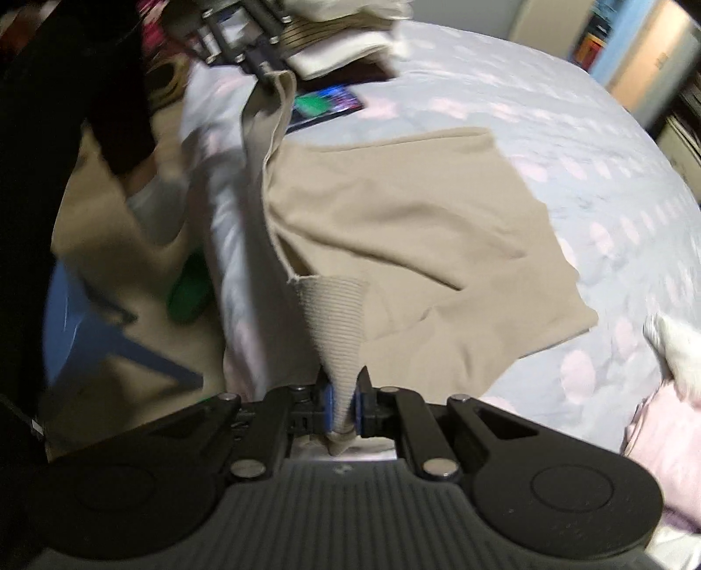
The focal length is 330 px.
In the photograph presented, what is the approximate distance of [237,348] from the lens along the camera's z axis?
12.66 inches

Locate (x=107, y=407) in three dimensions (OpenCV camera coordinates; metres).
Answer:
(-0.662, 0.307, 0.680)

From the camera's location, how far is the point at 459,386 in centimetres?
29.4

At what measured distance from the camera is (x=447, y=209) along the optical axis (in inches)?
15.55

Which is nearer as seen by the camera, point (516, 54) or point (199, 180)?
point (199, 180)

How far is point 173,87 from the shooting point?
988 millimetres

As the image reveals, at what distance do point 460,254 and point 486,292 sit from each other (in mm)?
56

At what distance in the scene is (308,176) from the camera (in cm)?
36.2

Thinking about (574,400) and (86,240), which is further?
(86,240)

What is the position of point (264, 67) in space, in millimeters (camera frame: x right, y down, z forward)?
(-85, -234, 268)

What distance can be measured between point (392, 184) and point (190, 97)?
16.49 inches

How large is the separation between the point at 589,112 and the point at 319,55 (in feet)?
2.742

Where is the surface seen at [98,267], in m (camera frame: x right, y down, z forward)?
(-0.776, -0.088, 0.797)

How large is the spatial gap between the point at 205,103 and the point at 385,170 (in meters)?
0.338

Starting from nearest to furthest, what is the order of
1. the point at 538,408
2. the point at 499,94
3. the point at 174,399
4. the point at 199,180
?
the point at 538,408 → the point at 199,180 → the point at 499,94 → the point at 174,399

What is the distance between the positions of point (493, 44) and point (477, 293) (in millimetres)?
957

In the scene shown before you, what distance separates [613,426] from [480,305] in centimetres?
25.7

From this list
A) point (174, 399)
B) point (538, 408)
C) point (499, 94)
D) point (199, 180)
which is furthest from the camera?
point (174, 399)

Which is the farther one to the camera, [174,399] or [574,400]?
[174,399]

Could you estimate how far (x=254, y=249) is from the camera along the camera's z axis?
0.334 m

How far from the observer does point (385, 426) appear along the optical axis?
0.091 m

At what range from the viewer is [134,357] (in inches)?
18.56

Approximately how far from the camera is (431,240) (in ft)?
1.218
